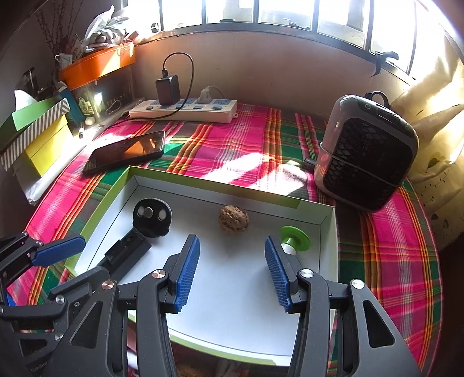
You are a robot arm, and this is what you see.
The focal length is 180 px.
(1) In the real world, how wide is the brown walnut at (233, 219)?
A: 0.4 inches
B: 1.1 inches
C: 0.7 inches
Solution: B
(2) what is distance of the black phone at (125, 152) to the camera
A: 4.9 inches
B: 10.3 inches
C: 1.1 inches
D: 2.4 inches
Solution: B
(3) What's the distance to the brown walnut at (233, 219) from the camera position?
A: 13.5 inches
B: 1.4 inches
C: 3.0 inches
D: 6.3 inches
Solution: D
